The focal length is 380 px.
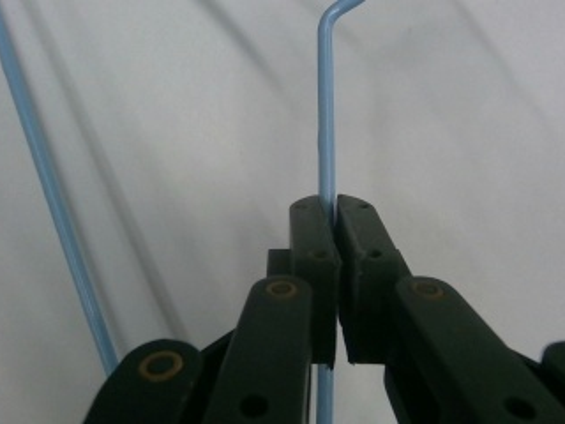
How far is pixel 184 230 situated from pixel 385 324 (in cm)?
8.8

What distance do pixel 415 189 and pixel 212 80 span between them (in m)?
0.090

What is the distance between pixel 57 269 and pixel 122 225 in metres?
0.028

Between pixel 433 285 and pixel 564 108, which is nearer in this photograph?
pixel 433 285

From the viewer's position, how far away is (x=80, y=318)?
5.45 inches

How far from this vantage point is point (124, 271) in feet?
0.461

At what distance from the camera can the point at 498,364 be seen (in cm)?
5.4

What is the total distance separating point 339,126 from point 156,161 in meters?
0.071

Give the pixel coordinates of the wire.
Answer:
[325, 159]

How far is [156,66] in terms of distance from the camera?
0.147 metres

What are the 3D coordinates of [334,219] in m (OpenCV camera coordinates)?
(0.015, 0.002, 0.109)

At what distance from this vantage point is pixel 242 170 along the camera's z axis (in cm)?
14.6

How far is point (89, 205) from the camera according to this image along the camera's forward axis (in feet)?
0.465

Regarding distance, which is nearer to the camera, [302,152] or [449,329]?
[449,329]

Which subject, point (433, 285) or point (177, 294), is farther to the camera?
point (177, 294)

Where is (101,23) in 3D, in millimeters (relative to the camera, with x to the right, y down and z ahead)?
(-69, -72, 147)

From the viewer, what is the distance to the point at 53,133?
14.3 cm

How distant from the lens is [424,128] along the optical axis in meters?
0.151
